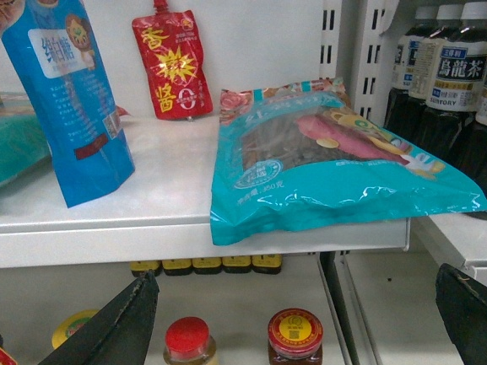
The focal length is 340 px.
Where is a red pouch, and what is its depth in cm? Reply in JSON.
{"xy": [170, 67], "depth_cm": 52.3}
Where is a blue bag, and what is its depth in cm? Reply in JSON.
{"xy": [67, 93], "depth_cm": 27.0}
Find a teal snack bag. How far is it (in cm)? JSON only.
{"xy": [324, 161], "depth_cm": 28.0}
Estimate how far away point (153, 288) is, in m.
0.10
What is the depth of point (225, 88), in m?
0.56
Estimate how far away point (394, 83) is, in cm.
53.4
